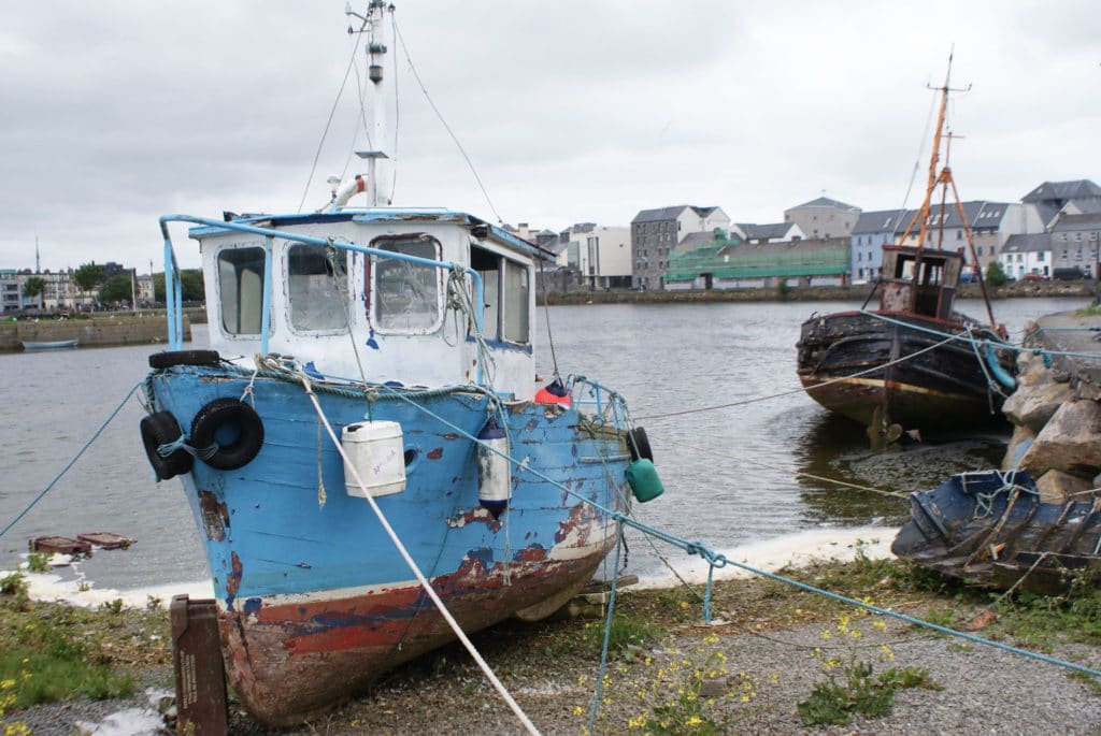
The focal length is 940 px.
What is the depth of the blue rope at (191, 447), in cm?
543.8
